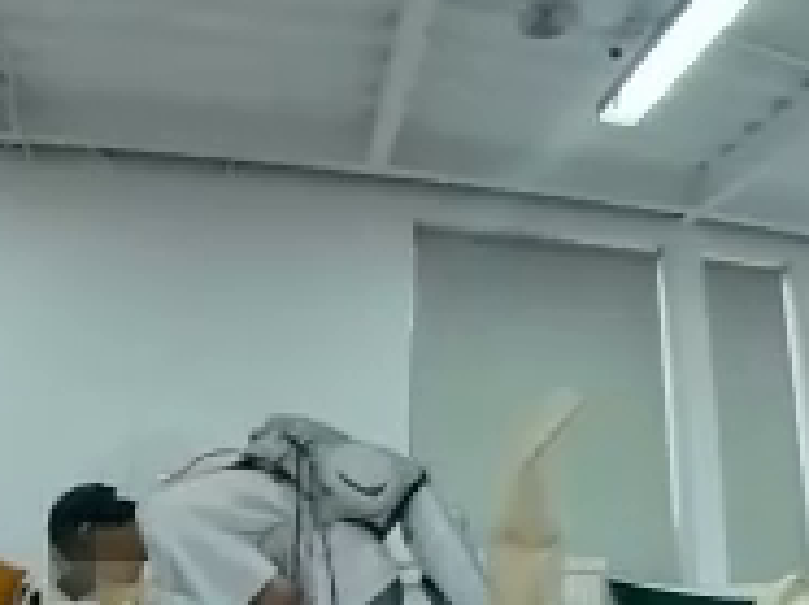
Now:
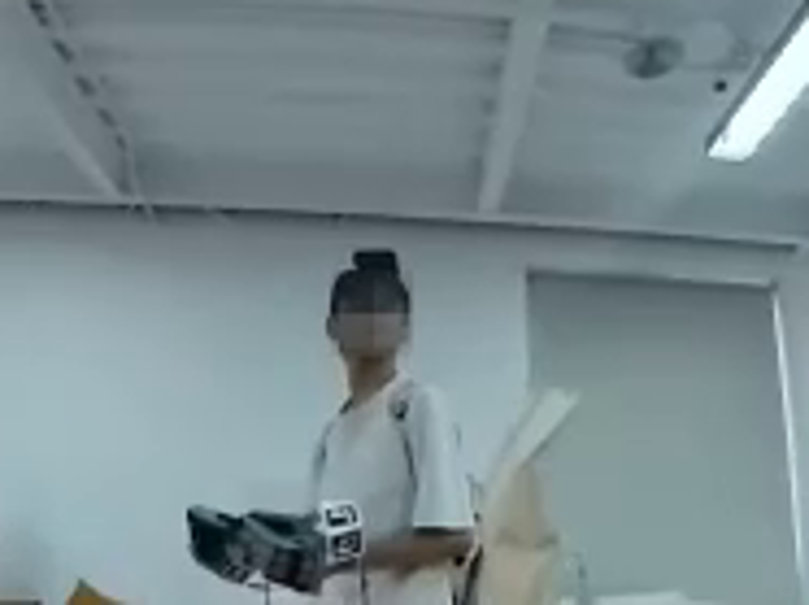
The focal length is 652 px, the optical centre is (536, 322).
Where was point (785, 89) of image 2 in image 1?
[676, 59]
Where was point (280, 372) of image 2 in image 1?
[158, 320]
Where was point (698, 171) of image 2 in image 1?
[588, 135]
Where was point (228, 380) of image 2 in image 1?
[105, 329]
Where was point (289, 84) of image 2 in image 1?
[179, 23]
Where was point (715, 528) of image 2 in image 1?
[593, 485]
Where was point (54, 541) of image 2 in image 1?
out of view
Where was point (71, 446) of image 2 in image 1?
out of view
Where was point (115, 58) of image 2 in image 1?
out of view
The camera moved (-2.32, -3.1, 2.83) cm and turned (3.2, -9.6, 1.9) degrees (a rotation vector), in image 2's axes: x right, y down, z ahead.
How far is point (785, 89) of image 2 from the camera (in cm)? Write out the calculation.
Same point in image 1: (676, 59)
Lens distortion: too large to triangulate
Depth by eye ≈ 208.0 cm
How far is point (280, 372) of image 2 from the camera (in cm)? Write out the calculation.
Same point in image 1: (158, 320)
Lens distortion: too large to triangulate
Depth by eye ≈ 300.7 cm
